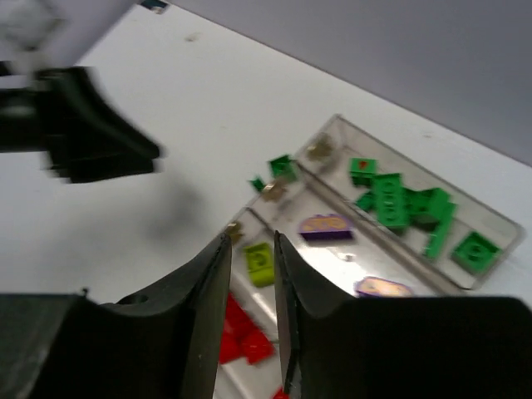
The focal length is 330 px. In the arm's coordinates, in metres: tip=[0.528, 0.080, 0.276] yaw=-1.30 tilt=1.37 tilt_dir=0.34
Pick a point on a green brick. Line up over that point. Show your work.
Green brick: pixel (436, 238)
Going straight down, the gripper lands at: (331, 317)
Gap right in the picture ≈ 0.118 m
Gap up in the picture ≈ 0.068 m
Picture right, in the arm's axes = (cos(yaw), sin(yaw)) = (cos(-1.30), sin(-1.30)) = (0.267, -0.964)
Picture up, in the arm's axes = (-sin(yaw), cos(yaw)) = (0.964, 0.267)
Move = gap right × picture right + gap up × picture up = 0.118 × (0.267, -0.964) + 0.068 × (0.964, 0.267) = (0.097, -0.096) m
Goal = tip + move = (0.528, 0.080) + (0.097, -0.096) = (0.625, -0.016) m
Distance to move = √(0.097² + (-0.096)²) = 0.136 m
Lined up before moving (within 0.02 m)? 0.136 ≥ 0.02, so no
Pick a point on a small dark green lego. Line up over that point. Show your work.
Small dark green lego: pixel (475, 253)
Going straight down, the gripper lands at: (331, 317)
Gap right in the picture ≈ 0.154 m
Gap up in the picture ≈ 0.053 m
Picture right, in the arm's axes = (cos(yaw), sin(yaw)) = (cos(-1.30), sin(-1.30)) = (0.267, -0.964)
Picture up, in the arm's axes = (-sin(yaw), cos(yaw)) = (0.964, 0.267)
Move = gap right × picture right + gap up × picture up = 0.154 × (0.267, -0.964) + 0.053 × (0.964, 0.267) = (0.092, -0.134) m
Goal = tip + move = (0.528, 0.080) + (0.092, -0.134) = (0.620, -0.054) m
Distance to move = √(0.092² + (-0.134)²) = 0.163 m
Lined up before moving (within 0.02 m)? 0.163 ≥ 0.02, so no
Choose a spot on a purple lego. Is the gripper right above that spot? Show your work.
Purple lego: pixel (333, 226)
Going straight down, the gripper lands at: (331, 317)
Gap right in the picture ≈ 0.015 m
Gap up in the picture ≈ 0.094 m
Picture right, in the arm's axes = (cos(yaw), sin(yaw)) = (cos(-1.30), sin(-1.30)) = (0.267, -0.964)
Picture up, in the arm's axes = (-sin(yaw), cos(yaw)) = (0.964, 0.267)
Move = gap right × picture right + gap up × picture up = 0.015 × (0.267, -0.964) + 0.094 × (0.964, 0.267) = (0.095, 0.011) m
Goal = tip + move = (0.528, 0.080) + (0.095, 0.011) = (0.623, 0.091) m
Distance to move = √(0.095² + 0.011²) = 0.096 m
Lined up (within 0.02 m)? 0.096 ≥ 0.02, so no
